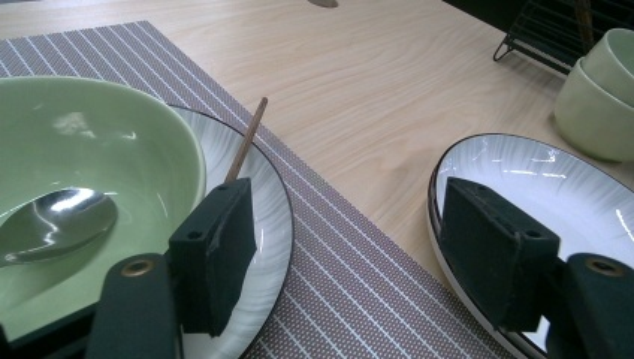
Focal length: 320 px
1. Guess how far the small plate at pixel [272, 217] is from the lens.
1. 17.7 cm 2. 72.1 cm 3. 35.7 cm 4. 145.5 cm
1
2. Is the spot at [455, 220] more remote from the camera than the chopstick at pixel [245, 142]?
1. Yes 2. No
2
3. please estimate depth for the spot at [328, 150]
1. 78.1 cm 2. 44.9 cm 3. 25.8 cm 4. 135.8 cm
3
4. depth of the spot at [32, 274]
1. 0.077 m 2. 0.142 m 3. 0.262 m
2
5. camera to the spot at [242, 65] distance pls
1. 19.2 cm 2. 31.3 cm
2
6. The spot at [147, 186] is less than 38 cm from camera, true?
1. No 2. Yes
2
